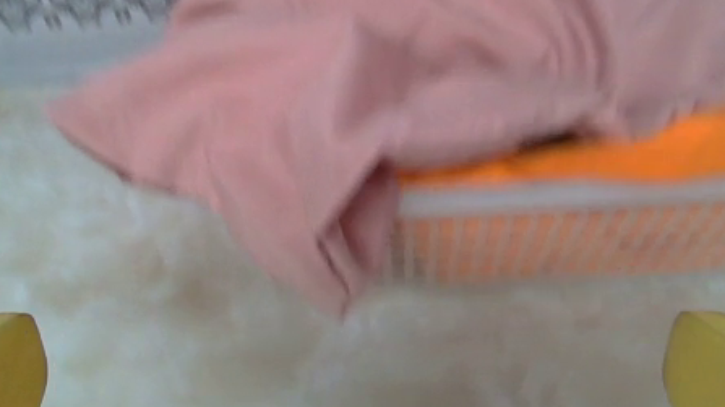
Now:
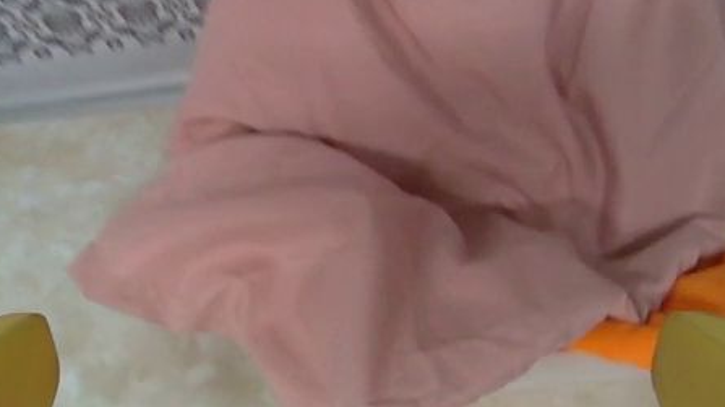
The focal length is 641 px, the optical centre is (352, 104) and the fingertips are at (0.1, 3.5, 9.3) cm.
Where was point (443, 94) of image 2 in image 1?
out of view
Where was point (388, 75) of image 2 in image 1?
out of view
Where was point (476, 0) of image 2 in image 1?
out of view
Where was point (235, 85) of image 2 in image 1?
out of view
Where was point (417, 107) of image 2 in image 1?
out of view
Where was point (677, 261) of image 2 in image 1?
[672, 106]
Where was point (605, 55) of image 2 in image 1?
out of view
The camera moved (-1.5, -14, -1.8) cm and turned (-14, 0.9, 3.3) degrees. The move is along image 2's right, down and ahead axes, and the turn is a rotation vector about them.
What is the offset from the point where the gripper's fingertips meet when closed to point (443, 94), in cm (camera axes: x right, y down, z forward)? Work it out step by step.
Match in image 1: out of view, so can't triangulate
Depth by eye: about 32.1 cm
Right of the camera = (x - centre x) * depth / focal length = (443 - 352) * 32.1 / 641 = 4.6 cm
Down from the camera = (y - centre y) * depth / focal length = (94 - 104) * 32.1 / 641 = -0.5 cm
Offset = (right, down, depth) - fingertips = (4.6, -0.5, 32.1) - (0.1, 3.5, 9.3) = (4.5, -4.0, 22.8) cm
Is that point where the fingertips would close? no
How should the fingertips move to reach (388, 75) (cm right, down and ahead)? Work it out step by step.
Match in image 1: out of view, so can't triangulate
Depth by eye: about 31.6 cm
Right of the camera = (x - centre x) * depth / focal length = (388 - 352) * 31.6 / 641 = 1.8 cm
Down from the camera = (y - centre y) * depth / focal length = (75 - 104) * 31.6 / 641 = -1.4 cm
Offset = (right, down, depth) - fingertips = (1.8, -1.4, 31.6) - (0.1, 3.5, 9.3) = (1.7, -4.9, 22.3) cm
Is that point where the fingertips would close? no
